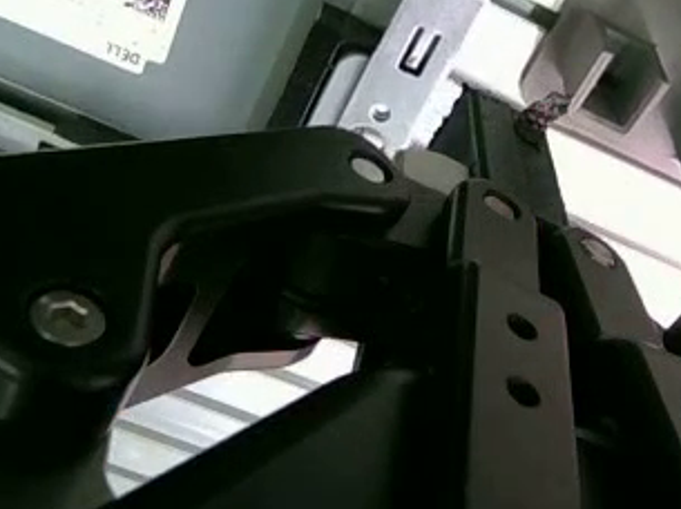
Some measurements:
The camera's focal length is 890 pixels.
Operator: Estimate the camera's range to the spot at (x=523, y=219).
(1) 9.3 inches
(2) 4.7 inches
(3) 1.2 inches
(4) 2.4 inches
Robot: 2
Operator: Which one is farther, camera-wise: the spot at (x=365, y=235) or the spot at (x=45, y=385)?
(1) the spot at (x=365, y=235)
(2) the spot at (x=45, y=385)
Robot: 1
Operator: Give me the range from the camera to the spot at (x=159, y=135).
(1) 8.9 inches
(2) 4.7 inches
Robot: 1
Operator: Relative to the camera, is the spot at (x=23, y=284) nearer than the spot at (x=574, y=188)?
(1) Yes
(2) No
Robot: 1
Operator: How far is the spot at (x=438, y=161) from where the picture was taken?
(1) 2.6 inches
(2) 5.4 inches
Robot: 2
